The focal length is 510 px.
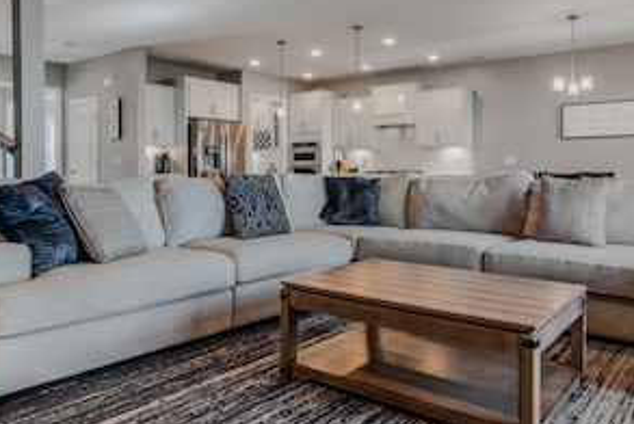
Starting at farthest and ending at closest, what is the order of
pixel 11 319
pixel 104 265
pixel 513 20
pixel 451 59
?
1. pixel 451 59
2. pixel 513 20
3. pixel 104 265
4. pixel 11 319

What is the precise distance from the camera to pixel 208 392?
93.1 inches

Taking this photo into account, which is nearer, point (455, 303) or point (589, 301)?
point (455, 303)

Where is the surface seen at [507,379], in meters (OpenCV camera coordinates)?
(0.84, 0.72, 2.13)

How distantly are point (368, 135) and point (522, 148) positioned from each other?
2.63m

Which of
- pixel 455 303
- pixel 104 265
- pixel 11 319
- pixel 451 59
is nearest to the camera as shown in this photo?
pixel 455 303

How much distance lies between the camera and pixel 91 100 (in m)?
8.24

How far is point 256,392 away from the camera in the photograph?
2327mm

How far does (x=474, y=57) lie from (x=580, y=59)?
1.52 metres

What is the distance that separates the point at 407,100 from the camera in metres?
7.93

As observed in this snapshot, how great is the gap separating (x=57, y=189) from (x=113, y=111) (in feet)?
17.1

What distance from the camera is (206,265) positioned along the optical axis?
9.73ft

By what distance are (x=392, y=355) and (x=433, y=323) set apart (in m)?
0.63

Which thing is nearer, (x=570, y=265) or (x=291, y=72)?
(x=570, y=265)

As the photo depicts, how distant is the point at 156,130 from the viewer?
7.62 meters

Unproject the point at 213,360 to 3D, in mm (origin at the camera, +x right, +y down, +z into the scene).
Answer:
(-482, 731, 2750)

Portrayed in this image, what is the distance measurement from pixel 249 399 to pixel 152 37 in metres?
5.50

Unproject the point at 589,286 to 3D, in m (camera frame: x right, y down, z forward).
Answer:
(1.54, 0.41, 2.66)

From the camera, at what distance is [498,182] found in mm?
3648

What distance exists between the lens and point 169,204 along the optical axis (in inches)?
139

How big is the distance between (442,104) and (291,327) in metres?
5.93

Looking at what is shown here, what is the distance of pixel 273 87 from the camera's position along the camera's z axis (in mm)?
9011

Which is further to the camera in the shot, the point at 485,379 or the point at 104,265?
the point at 104,265
